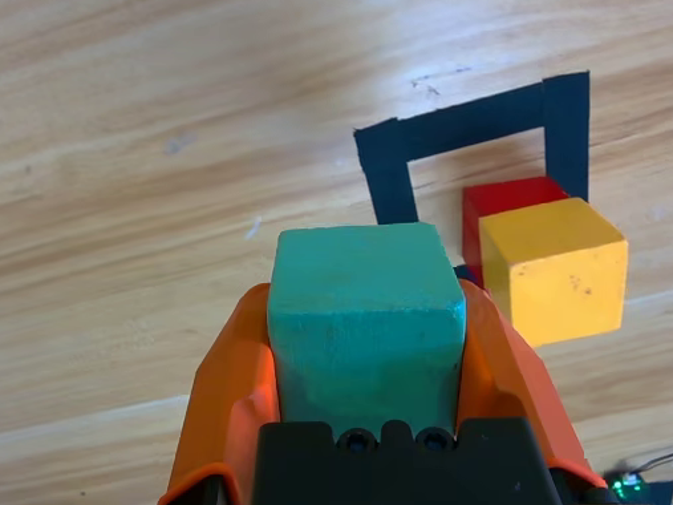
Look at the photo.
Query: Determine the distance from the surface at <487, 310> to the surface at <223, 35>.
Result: Somewhere around 6.2 inches.
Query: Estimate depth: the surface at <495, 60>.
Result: Looks like 8.7 inches.
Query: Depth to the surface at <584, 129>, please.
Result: Around 9.3 inches.
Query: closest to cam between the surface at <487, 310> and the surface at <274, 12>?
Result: The surface at <487, 310>, it seems.
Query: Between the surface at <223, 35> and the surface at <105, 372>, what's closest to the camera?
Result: The surface at <223, 35>, by the look of it.
